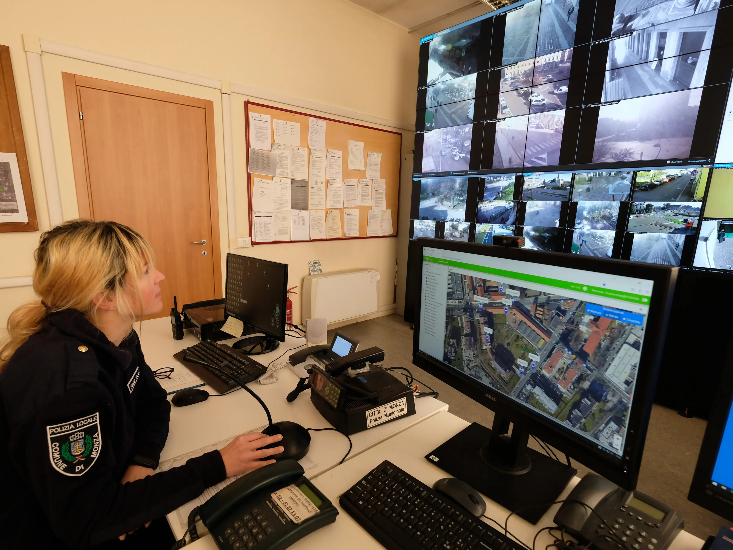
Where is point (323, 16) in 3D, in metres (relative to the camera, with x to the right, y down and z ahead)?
(-0.39, -2.31, 3.20)

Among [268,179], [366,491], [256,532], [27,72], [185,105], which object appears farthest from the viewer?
[268,179]

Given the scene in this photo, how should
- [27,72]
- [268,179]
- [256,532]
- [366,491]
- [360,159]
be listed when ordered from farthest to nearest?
[360,159] → [268,179] → [27,72] → [366,491] → [256,532]

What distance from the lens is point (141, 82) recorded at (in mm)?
2376

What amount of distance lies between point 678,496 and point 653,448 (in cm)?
39

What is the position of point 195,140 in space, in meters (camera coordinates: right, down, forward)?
(-1.29, -1.02, 2.66)

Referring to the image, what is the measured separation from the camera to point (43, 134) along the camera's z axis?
209 cm

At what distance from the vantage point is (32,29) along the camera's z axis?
2.00 metres

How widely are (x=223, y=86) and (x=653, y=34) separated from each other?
2.91m

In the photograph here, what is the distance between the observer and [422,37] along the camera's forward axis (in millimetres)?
3766

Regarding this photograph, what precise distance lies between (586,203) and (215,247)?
2.84 m

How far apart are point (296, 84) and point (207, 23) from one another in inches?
31.2

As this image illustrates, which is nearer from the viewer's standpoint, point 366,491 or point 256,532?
point 256,532

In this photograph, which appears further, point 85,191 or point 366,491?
point 85,191

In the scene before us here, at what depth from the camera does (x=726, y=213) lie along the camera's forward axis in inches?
85.6

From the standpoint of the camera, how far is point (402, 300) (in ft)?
14.5

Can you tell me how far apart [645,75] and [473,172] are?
1.29 metres

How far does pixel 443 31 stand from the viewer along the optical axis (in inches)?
133

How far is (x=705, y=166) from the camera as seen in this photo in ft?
7.24

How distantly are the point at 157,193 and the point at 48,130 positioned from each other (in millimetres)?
667

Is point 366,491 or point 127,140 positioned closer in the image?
point 366,491

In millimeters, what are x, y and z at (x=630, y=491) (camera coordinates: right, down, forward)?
(472, 388, 662)

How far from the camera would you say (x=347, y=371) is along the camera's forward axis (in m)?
1.16
